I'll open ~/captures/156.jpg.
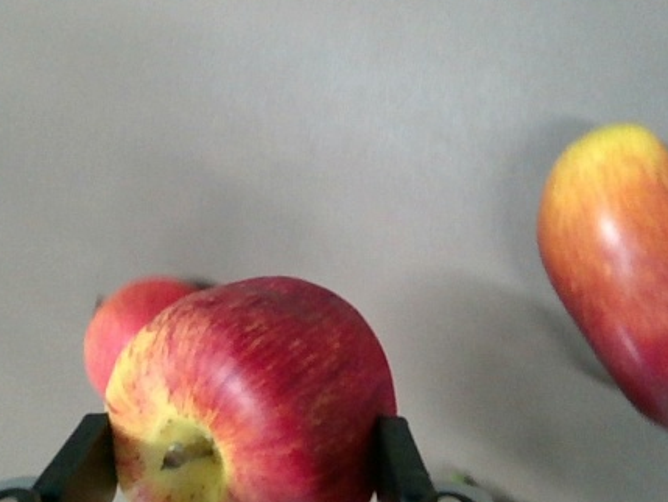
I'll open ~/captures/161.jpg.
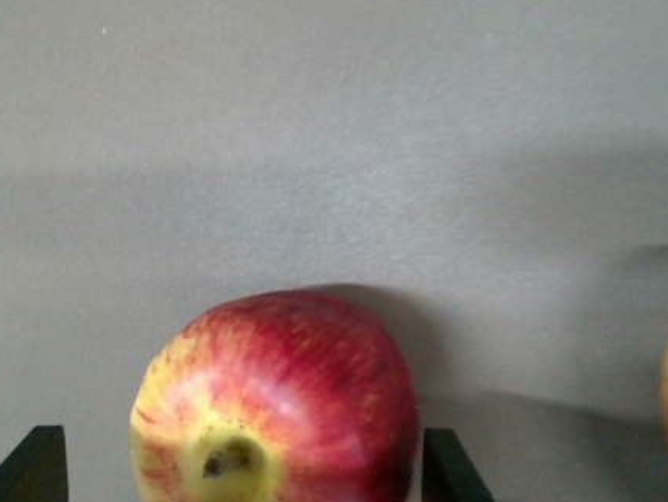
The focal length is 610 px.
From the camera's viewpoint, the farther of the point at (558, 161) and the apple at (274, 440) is the point at (558, 161).
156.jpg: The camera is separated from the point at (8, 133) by 40.1 cm.
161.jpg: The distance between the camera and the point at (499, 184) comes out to 17.2 cm.
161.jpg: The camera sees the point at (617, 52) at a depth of 16.0 cm.
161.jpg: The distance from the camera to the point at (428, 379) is 18.3 cm.
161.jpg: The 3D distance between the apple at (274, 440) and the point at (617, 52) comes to 12.9 cm.
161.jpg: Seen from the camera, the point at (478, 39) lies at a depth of 17.1 cm.
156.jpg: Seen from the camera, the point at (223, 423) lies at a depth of 13.0 cm.
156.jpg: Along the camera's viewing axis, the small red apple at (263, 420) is 12.8 cm out.
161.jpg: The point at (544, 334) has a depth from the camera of 17.1 cm.
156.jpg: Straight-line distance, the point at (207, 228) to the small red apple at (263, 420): 23.5 cm.
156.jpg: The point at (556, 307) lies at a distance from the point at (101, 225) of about 27.2 cm.
